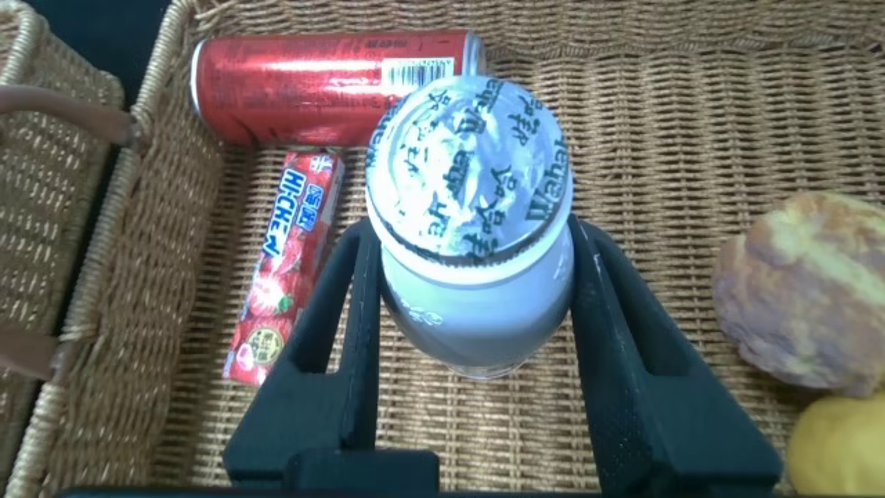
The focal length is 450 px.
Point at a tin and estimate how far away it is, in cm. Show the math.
Pixel: (291, 89)
Edges: (337, 33), (339, 145)
Apparent size = sqrt((339 - 337)^2 + (145 - 33)^2) = 112 px
Actual size: about 5.6 cm
Distance from the camera = focal length * actual size / apparent size = 450 * 5.6 / 112 = 22.5 cm
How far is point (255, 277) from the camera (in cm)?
23.1
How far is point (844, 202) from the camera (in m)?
0.156
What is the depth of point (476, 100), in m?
0.081
